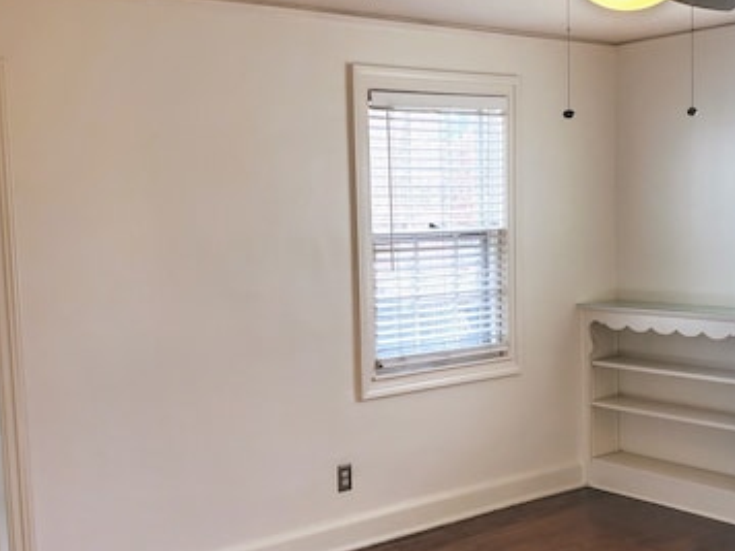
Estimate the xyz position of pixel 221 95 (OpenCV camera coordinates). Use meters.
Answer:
(-0.59, -0.73, 4.18)

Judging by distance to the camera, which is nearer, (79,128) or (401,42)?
(79,128)

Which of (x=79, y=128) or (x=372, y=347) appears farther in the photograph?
(x=372, y=347)

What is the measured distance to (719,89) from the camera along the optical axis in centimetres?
503

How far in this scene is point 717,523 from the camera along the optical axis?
473 centimetres

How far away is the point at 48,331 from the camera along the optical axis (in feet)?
12.5

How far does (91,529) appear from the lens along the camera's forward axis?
154 inches

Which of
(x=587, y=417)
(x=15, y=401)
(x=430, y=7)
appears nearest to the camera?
(x=15, y=401)

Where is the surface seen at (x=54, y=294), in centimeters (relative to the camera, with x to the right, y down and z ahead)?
(-116, 7, 382)

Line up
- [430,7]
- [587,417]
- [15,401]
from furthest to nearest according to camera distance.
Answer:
1. [587,417]
2. [430,7]
3. [15,401]

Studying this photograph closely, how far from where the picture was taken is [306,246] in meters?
4.44

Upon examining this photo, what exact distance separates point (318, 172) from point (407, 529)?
5.77 feet

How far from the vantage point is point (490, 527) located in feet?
15.9

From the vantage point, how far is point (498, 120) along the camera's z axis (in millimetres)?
5084

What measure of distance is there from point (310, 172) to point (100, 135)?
0.93 metres

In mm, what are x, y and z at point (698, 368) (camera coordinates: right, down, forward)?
(1726, 482, 5073)

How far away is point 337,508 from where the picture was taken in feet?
15.0

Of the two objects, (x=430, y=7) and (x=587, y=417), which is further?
(x=587, y=417)

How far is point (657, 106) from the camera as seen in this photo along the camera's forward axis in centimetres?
537

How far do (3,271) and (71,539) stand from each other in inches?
41.5

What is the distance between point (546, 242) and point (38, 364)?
8.87 ft

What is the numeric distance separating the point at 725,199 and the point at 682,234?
32cm

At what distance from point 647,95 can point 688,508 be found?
2226 mm
